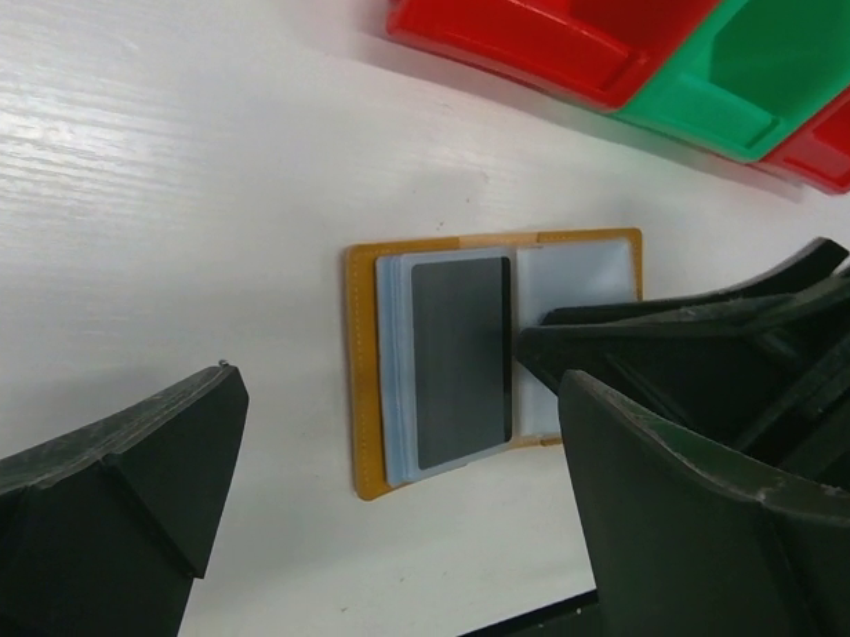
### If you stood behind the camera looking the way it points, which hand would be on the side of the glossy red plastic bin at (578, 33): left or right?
right

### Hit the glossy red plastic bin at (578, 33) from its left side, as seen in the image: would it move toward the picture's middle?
no

